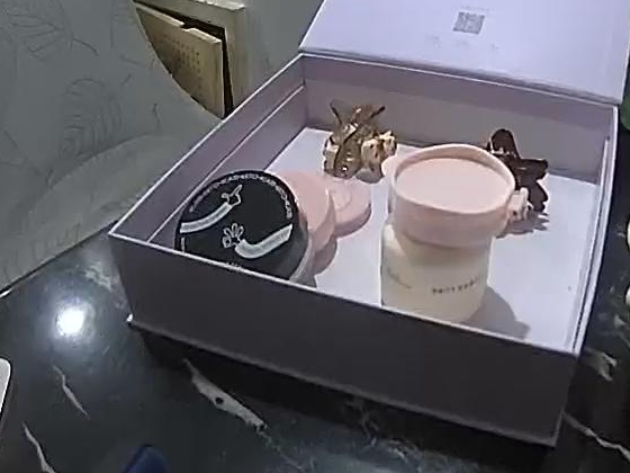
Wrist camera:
Operator: Placing cropped thumbnails of the pink lid at (452, 193) and the black round compact at (240, 219) side by side in their original left-to-right order, which would be at the right end, the pink lid at (452, 193) or the black round compact at (240, 219)?
Robot: the pink lid
Operator: Suppose each object is pasted where the other one was. Is the pink lid at (452, 193) now to the right or left of the black round compact at (240, 219)?
Robot: left
